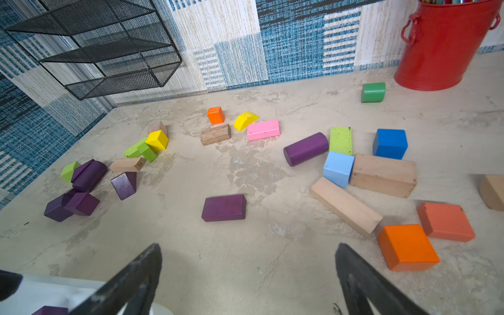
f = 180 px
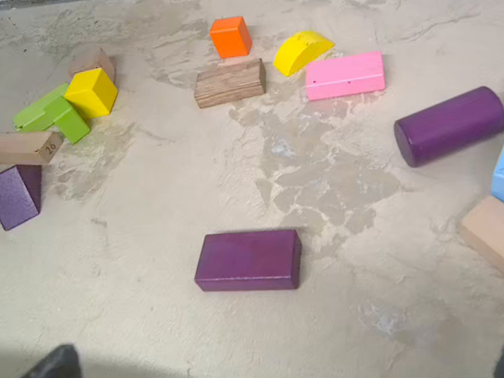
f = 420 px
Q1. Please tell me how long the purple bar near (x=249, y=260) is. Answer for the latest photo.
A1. 6.2 centimeters.

